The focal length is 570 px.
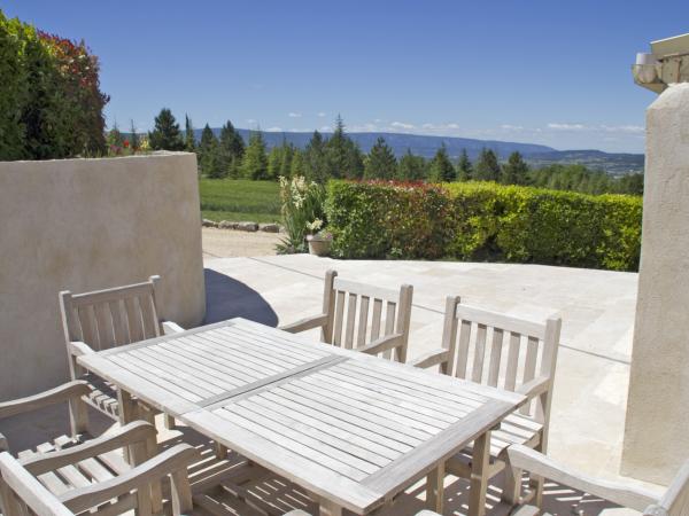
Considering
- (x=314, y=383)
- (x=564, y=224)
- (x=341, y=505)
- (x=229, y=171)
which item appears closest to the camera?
(x=341, y=505)

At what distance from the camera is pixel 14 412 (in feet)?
7.91

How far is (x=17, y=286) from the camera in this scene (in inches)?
156

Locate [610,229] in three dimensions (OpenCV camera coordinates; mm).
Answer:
(4609, -488, 9930)

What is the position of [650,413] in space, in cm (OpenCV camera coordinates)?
(161, 82, 301)

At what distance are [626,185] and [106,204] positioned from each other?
5680cm

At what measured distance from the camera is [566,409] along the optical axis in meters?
3.96

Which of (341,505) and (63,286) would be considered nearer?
(341,505)

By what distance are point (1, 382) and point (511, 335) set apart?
3.38 m

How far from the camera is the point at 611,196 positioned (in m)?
10.1

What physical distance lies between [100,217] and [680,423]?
414 cm

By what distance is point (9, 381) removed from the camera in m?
3.96

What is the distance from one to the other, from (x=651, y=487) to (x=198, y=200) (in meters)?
4.30

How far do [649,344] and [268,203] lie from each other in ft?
63.6

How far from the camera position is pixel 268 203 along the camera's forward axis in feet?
71.0

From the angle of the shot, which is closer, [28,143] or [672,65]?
[672,65]

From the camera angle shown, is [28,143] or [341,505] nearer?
[341,505]

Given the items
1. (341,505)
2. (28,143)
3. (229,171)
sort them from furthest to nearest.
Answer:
(229,171) → (28,143) → (341,505)

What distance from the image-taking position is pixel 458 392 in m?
2.27

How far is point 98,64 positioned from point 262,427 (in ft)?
16.2

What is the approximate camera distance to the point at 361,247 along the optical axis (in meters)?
10.1

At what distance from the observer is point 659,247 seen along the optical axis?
2.83m

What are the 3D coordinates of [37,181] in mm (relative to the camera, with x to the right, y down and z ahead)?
(-2166, -539, 4039)
